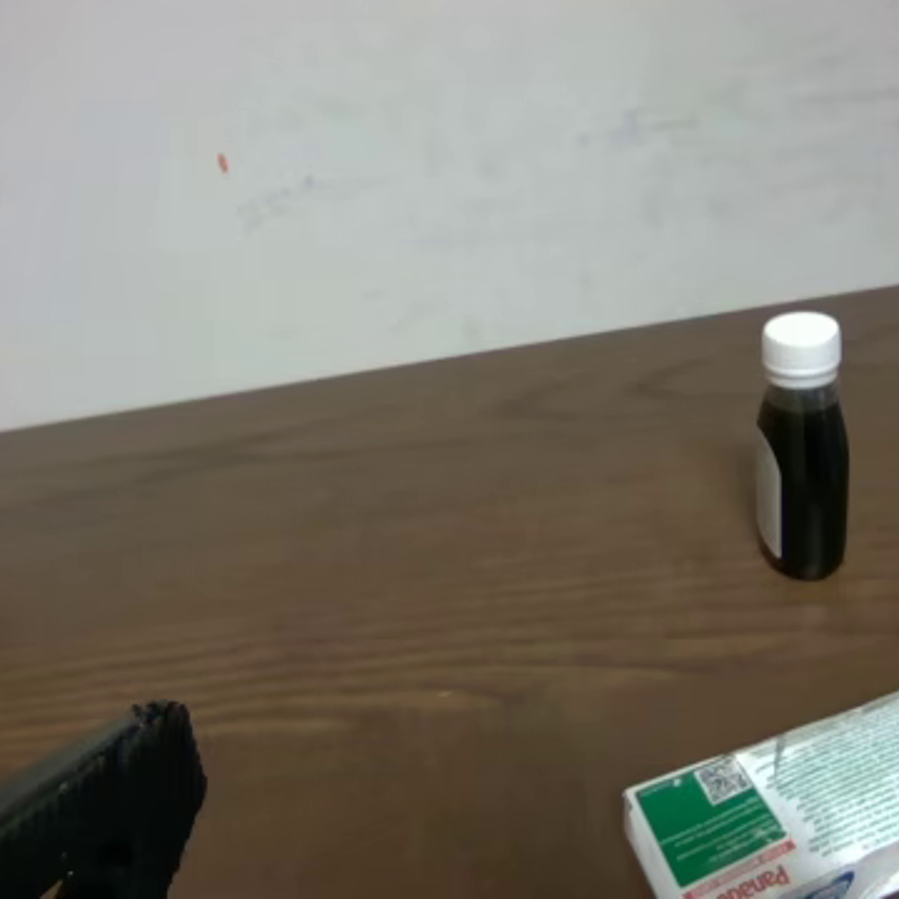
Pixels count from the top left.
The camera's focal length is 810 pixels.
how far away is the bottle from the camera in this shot The bottle sits about 0.33 m away.
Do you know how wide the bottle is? Probably around 0.03 m.
